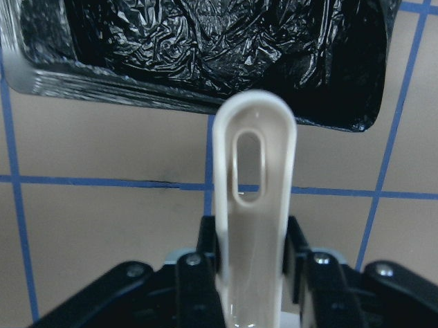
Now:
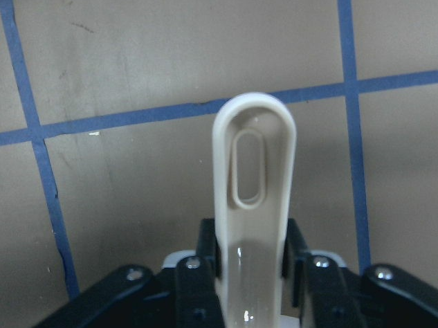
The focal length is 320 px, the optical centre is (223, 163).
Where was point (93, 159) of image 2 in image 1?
hidden
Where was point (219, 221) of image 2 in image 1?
moved
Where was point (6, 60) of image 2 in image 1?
[200, 160]
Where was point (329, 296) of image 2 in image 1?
on the gripper
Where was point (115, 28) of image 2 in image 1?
hidden
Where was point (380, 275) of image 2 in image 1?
on the gripper
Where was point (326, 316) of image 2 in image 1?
on the gripper
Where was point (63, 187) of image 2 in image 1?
hidden
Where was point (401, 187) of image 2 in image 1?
hidden
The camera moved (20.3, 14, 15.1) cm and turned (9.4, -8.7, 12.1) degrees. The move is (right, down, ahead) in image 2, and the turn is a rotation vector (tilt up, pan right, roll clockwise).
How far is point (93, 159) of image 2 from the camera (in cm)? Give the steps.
Match in image 1: hidden, so can't triangulate
Estimated depth ~ 24.7 cm
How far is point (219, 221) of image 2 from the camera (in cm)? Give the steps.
Match in image 1: it moved, so can't triangulate
Estimated depth ~ 13.7 cm
